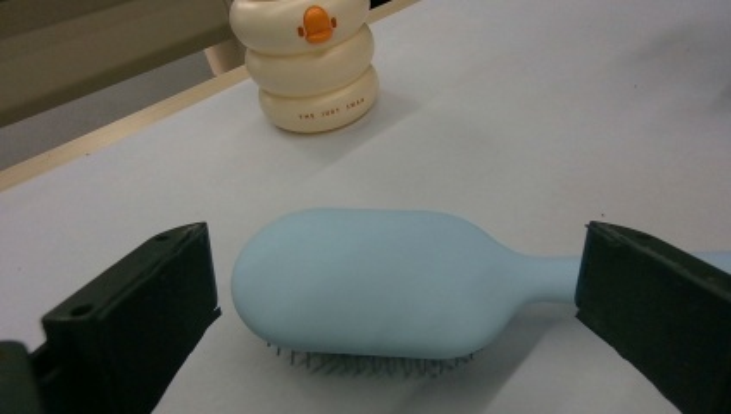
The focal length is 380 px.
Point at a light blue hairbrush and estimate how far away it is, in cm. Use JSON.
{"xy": [361, 282], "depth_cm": 15.3}
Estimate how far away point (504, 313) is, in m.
0.15
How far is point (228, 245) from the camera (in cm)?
23.3
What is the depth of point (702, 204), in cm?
20.9
